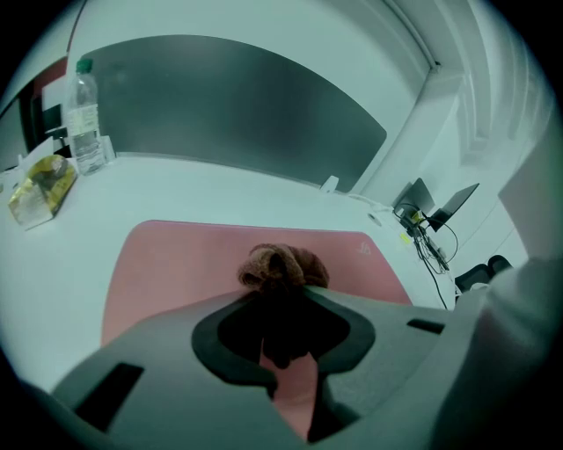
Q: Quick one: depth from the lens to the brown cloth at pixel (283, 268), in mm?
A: about 95 mm
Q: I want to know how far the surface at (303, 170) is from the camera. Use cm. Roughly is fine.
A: about 33 cm
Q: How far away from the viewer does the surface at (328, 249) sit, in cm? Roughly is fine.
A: about 21 cm
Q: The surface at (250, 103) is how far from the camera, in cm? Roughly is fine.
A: about 19 cm
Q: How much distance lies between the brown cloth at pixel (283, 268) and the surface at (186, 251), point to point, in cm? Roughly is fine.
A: about 11 cm
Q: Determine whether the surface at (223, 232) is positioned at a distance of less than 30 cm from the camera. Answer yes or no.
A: yes
